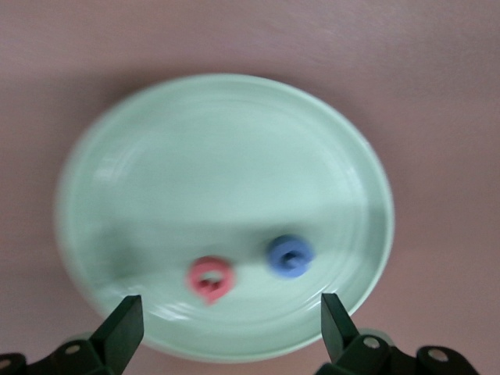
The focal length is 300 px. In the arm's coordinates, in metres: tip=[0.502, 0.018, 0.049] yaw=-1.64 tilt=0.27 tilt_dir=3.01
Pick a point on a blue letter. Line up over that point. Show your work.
Blue letter: at (289, 255)
Going straight down, the gripper lands at: (236, 248)
Offset right in the image ≈ 0.036 m
Offset up in the image ≈ -0.004 m
Image right, in the arm's axes = (cos(yaw), sin(yaw)) = (cos(-1.64), sin(-1.64)) = (-0.069, -0.998)
Image up, in the arm's axes = (-sin(yaw), cos(yaw)) = (0.998, -0.069)
Move = offset right * image right + offset up * image up = 0.036 * (-0.069, -0.998) + (-0.004) * (0.998, -0.069) = (-0.006, -0.036) m
Goal = tip + move = (0.502, 0.018) + (-0.006, -0.036) = (0.496, -0.018) m
Length of the move = sqrt((-0.006)^2 + (-0.036)^2) = 0.036 m
Lined up already (within 0.02 m)? 0.036 >= 0.02, so no
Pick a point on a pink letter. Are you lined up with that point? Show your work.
Pink letter: at (209, 278)
Going straight down, the gripper lands at: (236, 248)
Offset right in the image ≈ -0.019 m
Offset up in the image ≈ -0.023 m
Image right, in the arm's axes = (cos(yaw), sin(yaw)) = (cos(-1.64), sin(-1.64)) = (-0.069, -0.998)
Image up, in the arm's axes = (-sin(yaw), cos(yaw)) = (0.998, -0.069)
Move = offset right * image right + offset up * image up = -0.019 * (-0.069, -0.998) + (-0.023) * (0.998, -0.069) = (-0.022, 0.021) m
Goal = tip + move = (0.502, 0.018) + (-0.022, 0.021) = (0.480, 0.039) m
Length of the move = sqrt((-0.022)^2 + 0.021^2) = 0.030 m
Lined up (within 0.02 m)? 0.030 >= 0.02, so no
